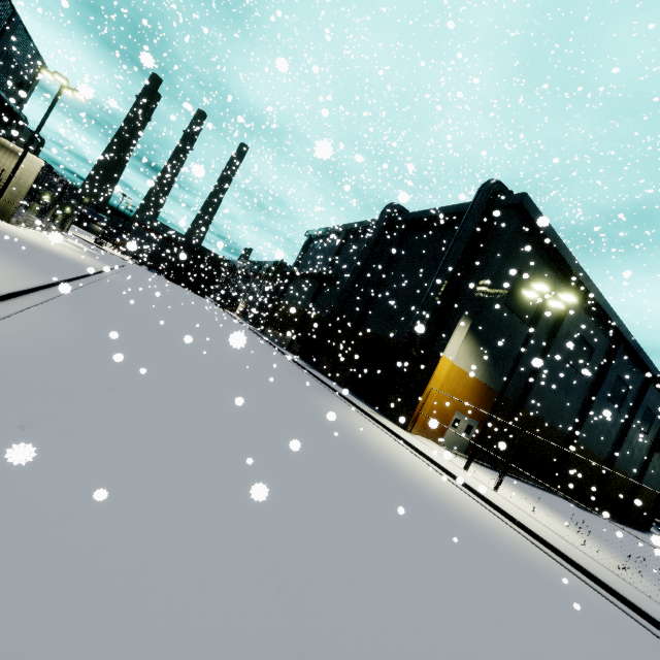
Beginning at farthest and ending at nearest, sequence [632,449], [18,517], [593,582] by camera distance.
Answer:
1. [632,449]
2. [593,582]
3. [18,517]

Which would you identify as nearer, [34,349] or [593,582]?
[34,349]

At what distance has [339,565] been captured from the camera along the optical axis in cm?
442

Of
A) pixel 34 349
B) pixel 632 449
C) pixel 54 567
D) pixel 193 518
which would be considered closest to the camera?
pixel 54 567

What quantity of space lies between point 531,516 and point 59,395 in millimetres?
15921

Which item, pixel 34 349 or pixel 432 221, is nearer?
pixel 34 349

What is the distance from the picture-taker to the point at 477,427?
2325 cm

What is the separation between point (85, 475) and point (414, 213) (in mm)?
28094

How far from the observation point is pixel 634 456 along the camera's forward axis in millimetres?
38156

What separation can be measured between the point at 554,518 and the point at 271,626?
19018mm

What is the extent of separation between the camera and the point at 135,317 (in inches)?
548

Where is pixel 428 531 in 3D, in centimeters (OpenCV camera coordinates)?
(211, 432, 707)

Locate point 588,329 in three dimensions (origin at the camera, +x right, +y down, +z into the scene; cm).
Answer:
(2171, -4, 2773)

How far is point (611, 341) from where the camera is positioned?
30062 millimetres

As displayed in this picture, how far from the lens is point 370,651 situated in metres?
3.31

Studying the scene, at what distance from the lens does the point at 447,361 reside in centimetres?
1969

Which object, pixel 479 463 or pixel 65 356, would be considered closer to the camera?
pixel 65 356

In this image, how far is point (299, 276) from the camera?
134 ft

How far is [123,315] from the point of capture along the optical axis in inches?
516

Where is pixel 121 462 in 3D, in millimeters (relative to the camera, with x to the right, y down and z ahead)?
(-2675, 1697, 4227)

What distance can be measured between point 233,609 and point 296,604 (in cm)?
74

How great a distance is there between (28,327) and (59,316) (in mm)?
2036

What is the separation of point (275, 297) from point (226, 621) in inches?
1745
